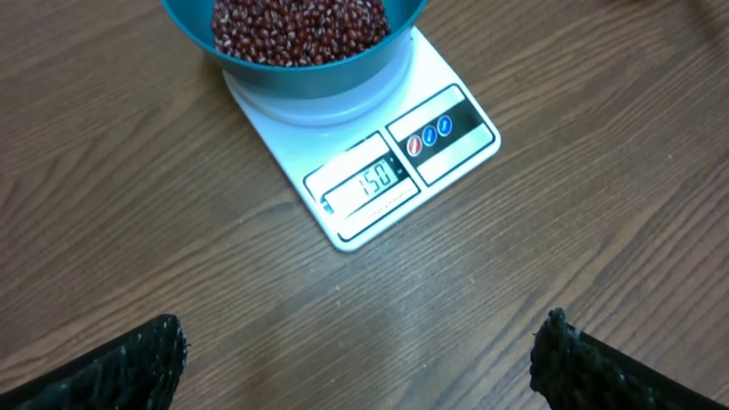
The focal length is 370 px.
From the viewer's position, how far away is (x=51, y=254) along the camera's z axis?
0.267 m

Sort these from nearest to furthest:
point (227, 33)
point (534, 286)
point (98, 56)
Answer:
1. point (227, 33)
2. point (534, 286)
3. point (98, 56)

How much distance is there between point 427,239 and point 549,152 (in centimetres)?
12.4

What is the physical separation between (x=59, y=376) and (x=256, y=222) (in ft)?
0.710

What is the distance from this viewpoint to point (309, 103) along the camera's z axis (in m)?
0.259

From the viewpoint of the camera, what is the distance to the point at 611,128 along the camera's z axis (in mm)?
303

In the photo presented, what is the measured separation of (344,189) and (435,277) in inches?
3.61

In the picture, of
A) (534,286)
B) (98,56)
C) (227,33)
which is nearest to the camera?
(227,33)

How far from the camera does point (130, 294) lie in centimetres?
26.1

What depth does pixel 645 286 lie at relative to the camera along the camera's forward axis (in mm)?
271

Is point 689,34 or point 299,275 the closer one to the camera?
point 299,275

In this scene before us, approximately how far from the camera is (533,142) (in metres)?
0.298

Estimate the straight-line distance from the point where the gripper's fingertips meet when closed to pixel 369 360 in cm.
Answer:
17.5

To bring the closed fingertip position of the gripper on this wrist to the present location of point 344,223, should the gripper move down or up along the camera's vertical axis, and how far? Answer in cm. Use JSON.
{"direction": "up", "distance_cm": 2.1}

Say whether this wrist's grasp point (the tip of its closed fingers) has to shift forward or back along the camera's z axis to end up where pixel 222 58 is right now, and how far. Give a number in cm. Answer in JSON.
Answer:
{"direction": "forward", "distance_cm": 10.1}

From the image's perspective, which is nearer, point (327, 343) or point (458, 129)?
point (327, 343)

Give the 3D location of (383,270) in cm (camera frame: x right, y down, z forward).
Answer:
(1.2, 4.7, 27.0)

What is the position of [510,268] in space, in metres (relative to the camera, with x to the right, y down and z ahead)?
(0.107, 0.046, 0.272)

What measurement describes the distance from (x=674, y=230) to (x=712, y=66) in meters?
0.159

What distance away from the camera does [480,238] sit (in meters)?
0.277

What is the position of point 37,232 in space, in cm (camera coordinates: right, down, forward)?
(-24.4, 2.0, 27.1)

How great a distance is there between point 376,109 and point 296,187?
0.271ft

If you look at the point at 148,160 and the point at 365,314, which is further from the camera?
the point at 148,160

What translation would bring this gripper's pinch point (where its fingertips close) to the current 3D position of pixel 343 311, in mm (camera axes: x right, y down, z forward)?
(-15, 41, 167)

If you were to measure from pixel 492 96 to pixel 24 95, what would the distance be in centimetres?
38.5

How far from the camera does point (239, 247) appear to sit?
0.891ft

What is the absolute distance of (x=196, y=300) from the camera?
0.261 m
